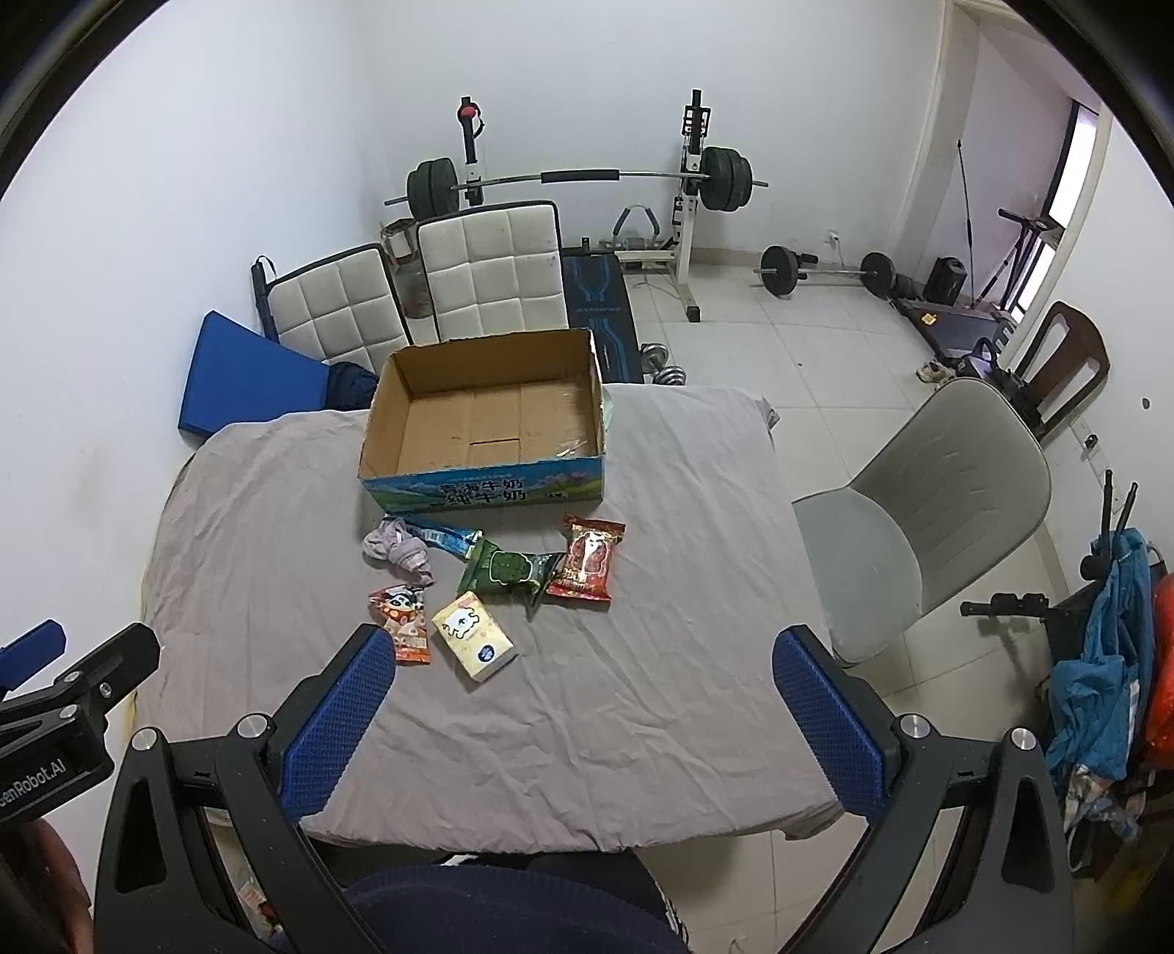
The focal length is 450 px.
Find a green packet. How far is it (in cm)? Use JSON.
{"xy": [507, 577], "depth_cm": 54.7}
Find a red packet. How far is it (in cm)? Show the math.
Location: (591, 562)
Edges: (577, 600), (594, 519)
Size in pixels = sqrt((594 - 577)^2 + (600 - 519)^2) = 83 px
Real size: about 11.3 cm
Depth = focal length * real size / size in pixels = 450 * 11.3 / 83 = 61.3 cm
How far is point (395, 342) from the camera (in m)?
1.184
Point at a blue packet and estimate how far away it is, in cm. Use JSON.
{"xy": [448, 540], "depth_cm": 60.8}
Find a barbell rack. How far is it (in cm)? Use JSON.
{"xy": [580, 175], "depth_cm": 162.1}
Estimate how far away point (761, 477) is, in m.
0.666
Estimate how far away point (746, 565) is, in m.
0.589
